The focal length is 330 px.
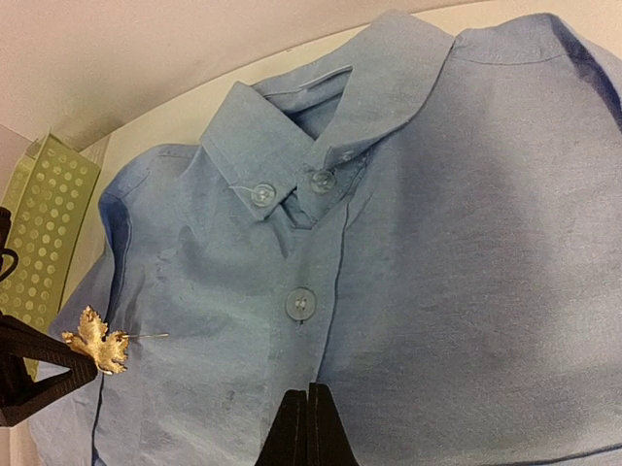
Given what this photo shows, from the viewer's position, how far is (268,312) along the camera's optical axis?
16.1 cm

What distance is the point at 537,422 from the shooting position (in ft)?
0.288

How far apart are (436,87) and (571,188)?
8.6cm

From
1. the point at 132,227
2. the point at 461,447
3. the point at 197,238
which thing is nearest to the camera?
the point at 461,447

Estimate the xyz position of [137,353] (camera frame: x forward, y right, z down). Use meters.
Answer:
(0.190, -0.109, 0.078)

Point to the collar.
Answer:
[282, 121]

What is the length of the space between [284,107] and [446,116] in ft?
0.312

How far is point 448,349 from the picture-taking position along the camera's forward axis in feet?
0.382

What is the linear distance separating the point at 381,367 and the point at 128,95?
38.7 centimetres

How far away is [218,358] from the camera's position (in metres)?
0.165

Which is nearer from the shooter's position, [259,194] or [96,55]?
[259,194]

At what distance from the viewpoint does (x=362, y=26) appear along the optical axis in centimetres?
20.9

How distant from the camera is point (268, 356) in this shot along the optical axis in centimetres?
15.3

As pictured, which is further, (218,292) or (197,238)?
(197,238)

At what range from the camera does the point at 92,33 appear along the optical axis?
0.246 meters

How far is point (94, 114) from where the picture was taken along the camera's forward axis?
369 millimetres

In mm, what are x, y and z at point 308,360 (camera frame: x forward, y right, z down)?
(143, 2, 57)

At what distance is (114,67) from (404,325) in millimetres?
371
